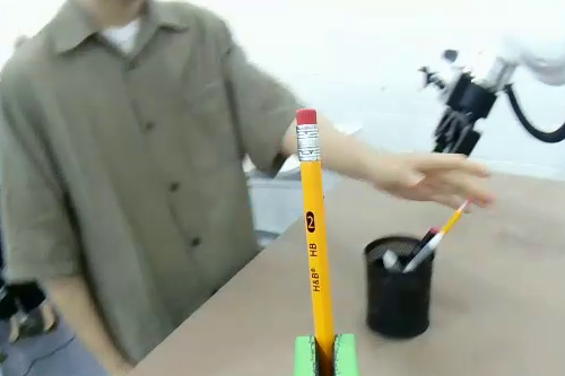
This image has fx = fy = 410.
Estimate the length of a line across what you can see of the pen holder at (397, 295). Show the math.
Real size: about 12.2 cm
Edge pixels: (398, 236), (398, 338)
Apparent size = 338 - 236 = 102 px
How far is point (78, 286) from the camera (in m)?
0.63
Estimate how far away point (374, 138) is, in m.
1.91
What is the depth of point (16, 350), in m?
1.79
